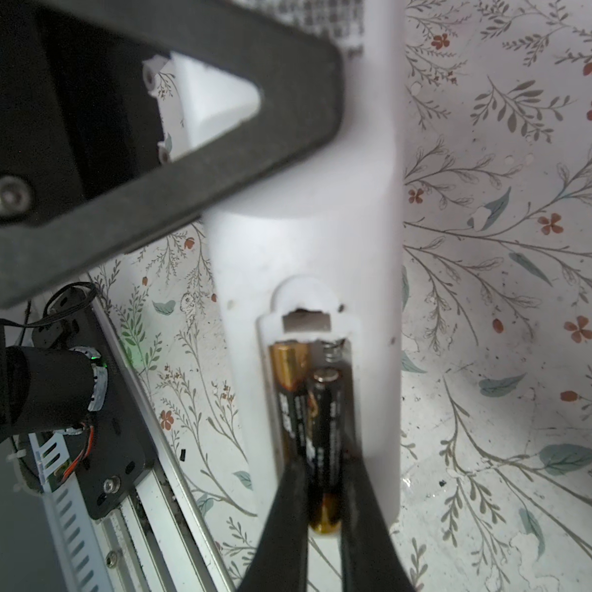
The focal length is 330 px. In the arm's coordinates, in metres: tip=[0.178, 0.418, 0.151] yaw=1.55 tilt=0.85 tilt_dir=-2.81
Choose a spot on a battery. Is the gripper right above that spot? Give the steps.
Battery: pixel (324, 397)
Spot straight below the gripper: (322, 476)
Gap right in the image ≈ 0.008 m
Gap up in the image ≈ 0.020 m
Image right, in the arm's axes = (cos(yaw), sin(yaw)) = (cos(1.55), sin(1.55)) = (0.021, 1.000)
Image up, in the arm's axes = (-sin(yaw), cos(yaw)) = (-1.000, 0.021)
Move = gap right * image right + gap up * image up = 0.008 * (0.021, 1.000) + 0.020 * (-1.000, 0.021) = (-0.020, 0.008) m
New position = tip + move = (0.178, 0.418) + (-0.020, 0.008) = (0.158, 0.426) m
Length of the move = sqrt((-0.020)^2 + 0.008^2) = 0.022 m
Lined up (within 0.02 m)? 0.022 >= 0.02, so no
